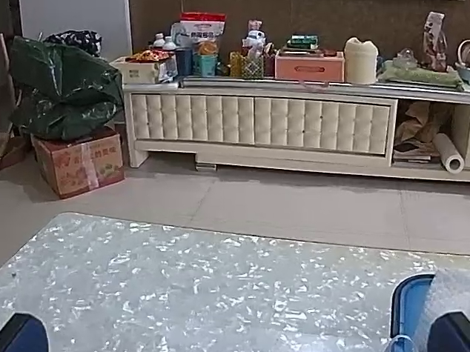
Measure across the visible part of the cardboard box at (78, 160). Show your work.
Physical size ~ 21.7 cm
Opposite edges: (76, 140), (83, 193)
Size in pixels = sqrt((83 - 76)**2 + (193 - 140)**2) = 53 px
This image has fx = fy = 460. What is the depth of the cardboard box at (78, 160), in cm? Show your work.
Distance from the camera = focal length * physical size / size in pixels = 460 * 21.7 / 53 = 188.3 cm
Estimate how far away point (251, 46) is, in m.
1.69
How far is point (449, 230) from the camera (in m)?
1.48
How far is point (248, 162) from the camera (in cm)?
187.8
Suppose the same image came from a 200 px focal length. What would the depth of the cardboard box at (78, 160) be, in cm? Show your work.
Distance from the camera = focal length * physical size / size in pixels = 200 * 21.7 / 53 = 81.9 cm
